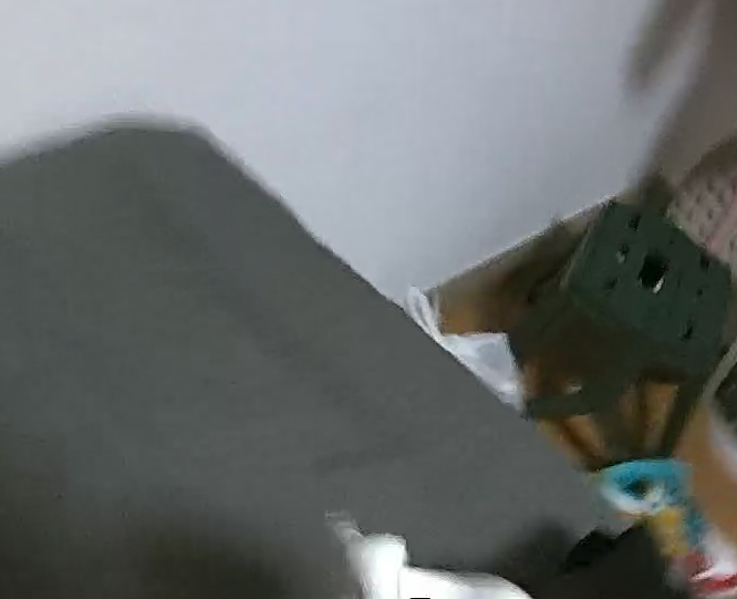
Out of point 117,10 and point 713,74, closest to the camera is point 117,10.
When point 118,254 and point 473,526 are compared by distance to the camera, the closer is point 473,526.
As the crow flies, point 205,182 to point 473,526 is 25.9 cm.
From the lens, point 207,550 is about 31.6 cm away.
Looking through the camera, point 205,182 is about 48.6 cm away.
